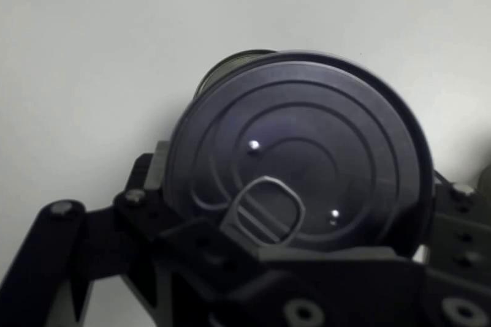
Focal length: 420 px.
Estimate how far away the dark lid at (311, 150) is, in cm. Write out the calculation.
Actual size ≈ 8.2 cm
Edges: (172, 139), (430, 161)
Apparent size = √((430 − 172)² + (161 − 139)²) = 259 px
Depth = focal length × actual size / apparent size = 420 × 8.2 / 259 = 13.3 cm
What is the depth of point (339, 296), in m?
0.08
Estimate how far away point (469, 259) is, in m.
0.09
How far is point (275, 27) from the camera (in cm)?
34.8
